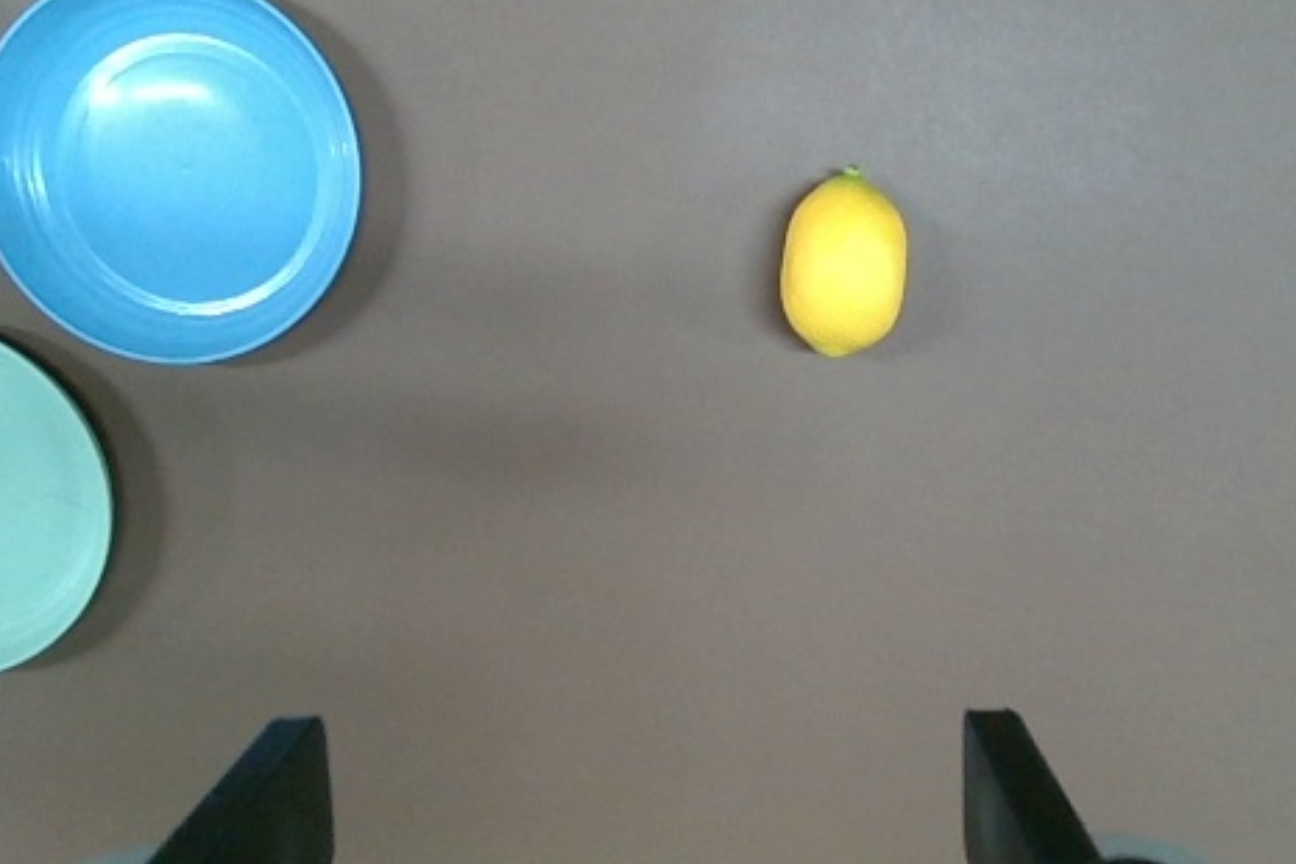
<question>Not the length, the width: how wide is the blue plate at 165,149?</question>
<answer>approx. 197 mm</answer>
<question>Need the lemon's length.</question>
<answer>approx. 90 mm</answer>
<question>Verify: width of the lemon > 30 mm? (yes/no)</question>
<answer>yes</answer>
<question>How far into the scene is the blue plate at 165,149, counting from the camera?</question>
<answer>approx. 551 mm</answer>
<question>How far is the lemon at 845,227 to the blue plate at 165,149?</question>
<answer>approx. 350 mm</answer>
